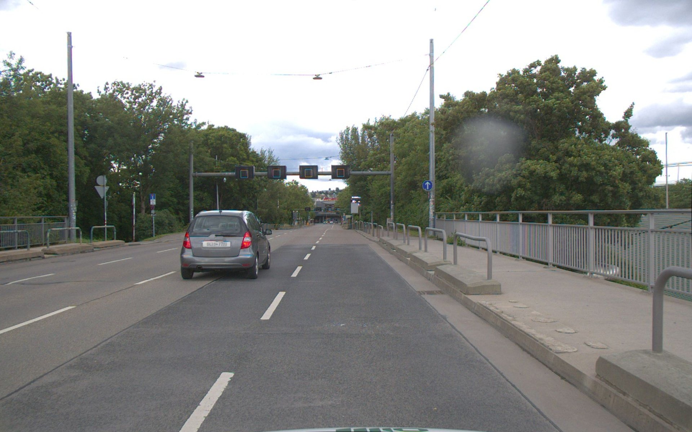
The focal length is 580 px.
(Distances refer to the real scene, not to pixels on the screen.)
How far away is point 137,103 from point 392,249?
45.8 m

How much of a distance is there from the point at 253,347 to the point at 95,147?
170 ft

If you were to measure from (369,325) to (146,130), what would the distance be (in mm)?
54363

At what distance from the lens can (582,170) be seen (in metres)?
21.0

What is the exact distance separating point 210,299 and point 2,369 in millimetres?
4845

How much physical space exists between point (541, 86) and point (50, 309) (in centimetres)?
2059

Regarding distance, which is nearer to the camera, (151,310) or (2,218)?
(151,310)

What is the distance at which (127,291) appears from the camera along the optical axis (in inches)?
445

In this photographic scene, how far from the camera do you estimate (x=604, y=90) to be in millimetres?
24980

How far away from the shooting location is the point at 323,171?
58009 mm

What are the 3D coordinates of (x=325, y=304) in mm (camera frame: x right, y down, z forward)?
(-443, 1475, 9767)

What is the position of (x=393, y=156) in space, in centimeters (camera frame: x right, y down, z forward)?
(418, -536, 5824)

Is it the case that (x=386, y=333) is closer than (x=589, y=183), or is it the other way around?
(x=386, y=333)

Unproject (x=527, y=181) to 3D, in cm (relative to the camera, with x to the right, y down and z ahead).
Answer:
(677, -115, 2244)

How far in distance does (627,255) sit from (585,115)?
45.9ft

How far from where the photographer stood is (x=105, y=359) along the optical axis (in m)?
6.08

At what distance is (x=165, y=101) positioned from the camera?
57563mm

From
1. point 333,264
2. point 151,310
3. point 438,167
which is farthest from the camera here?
point 438,167

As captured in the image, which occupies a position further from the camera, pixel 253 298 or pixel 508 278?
pixel 508 278

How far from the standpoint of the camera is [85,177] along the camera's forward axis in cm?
4984

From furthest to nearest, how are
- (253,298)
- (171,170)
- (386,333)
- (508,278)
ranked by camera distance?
(171,170) → (508,278) → (253,298) → (386,333)

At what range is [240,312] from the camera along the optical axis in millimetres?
8976

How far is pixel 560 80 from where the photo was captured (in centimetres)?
2559
